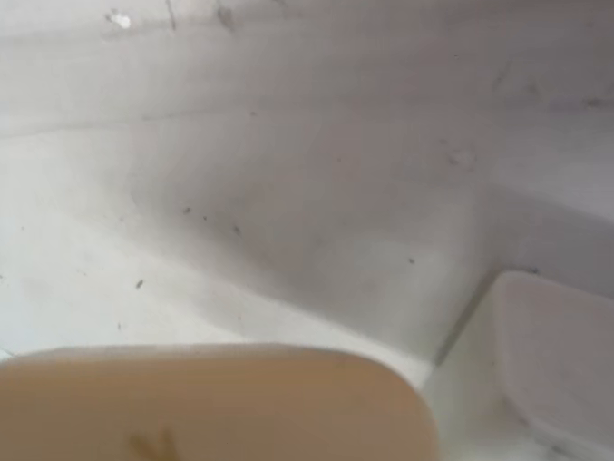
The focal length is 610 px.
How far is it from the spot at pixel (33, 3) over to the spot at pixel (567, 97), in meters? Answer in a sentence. The distance of the spot at pixel (33, 3) from the spot at pixel (567, 97) is about 0.092 meters.
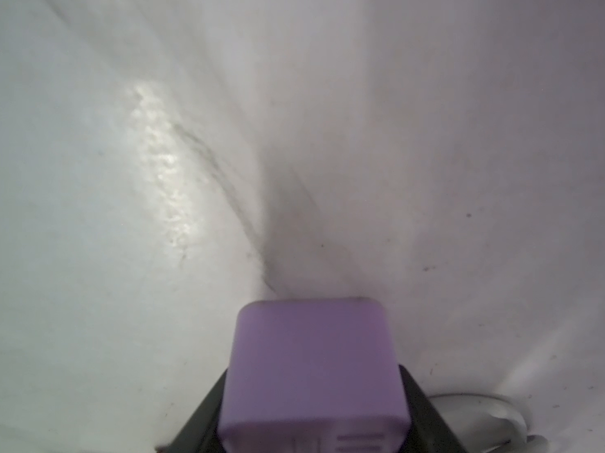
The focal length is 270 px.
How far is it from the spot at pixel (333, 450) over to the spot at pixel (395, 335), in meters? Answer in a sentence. The distance of the spot at pixel (333, 450) from the spot at pixel (395, 335) is about 0.038 meters.
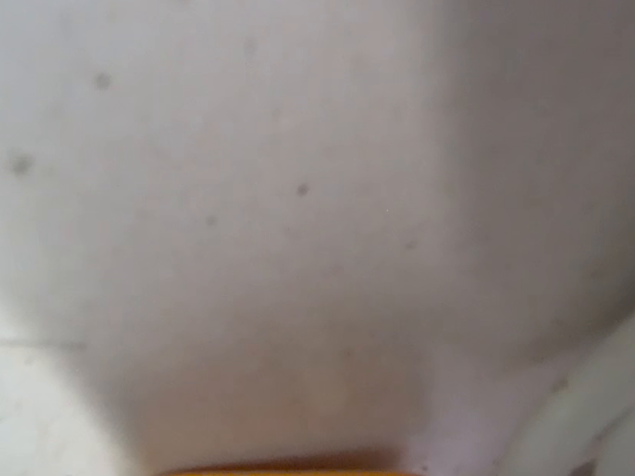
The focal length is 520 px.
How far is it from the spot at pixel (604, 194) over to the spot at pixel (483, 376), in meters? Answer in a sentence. The distance of the spot at pixel (604, 194) from the spot at pixel (483, 376) is about 0.031 meters.
